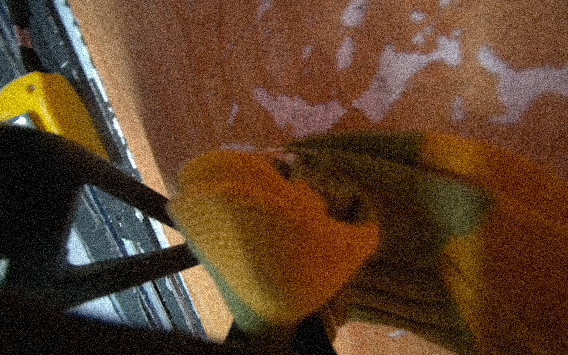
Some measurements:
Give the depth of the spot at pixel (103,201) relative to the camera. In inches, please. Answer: 6.5in
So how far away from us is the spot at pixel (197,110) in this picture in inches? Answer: 3.9in
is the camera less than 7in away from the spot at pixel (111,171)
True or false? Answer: true
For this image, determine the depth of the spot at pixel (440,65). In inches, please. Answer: 2.4in
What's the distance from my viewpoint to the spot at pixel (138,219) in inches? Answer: 6.1in
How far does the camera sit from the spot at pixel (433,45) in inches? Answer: 2.4in
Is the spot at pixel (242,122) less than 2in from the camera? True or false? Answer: false
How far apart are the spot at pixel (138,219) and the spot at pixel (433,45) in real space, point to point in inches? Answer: 7.7in
